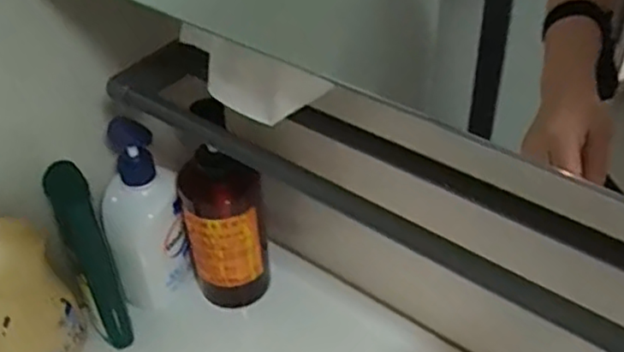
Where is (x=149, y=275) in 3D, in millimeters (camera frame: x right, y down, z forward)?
(-152, 93, 626)

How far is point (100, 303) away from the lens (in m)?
0.598

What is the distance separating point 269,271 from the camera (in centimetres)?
67.6

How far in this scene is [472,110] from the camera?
1.115 m

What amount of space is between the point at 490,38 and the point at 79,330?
0.722 metres

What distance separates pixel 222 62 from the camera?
425mm

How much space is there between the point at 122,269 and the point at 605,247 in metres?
0.408

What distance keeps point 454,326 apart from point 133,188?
0.353 m

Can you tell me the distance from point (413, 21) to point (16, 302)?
68.1cm

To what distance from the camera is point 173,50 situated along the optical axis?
503 mm

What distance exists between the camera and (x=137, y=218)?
1.938 ft

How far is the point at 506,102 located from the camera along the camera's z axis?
1.050 m

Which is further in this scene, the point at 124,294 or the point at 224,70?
the point at 124,294

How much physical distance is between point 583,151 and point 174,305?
0.410 meters

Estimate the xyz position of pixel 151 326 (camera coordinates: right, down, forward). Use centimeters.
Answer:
(-15.4, 14.5, 64.2)

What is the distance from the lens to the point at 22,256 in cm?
51.7

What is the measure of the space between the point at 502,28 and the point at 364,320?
558 mm

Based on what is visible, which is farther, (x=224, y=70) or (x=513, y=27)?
(x=513, y=27)

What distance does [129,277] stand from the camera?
2.024ft

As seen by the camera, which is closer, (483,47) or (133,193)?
(133,193)

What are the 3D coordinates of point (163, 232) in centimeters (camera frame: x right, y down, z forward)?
(-13.5, 5.1, 60.8)

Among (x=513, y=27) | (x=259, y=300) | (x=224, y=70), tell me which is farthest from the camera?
(x=513, y=27)

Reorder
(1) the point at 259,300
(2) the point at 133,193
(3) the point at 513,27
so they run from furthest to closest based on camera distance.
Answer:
1. (3) the point at 513,27
2. (1) the point at 259,300
3. (2) the point at 133,193
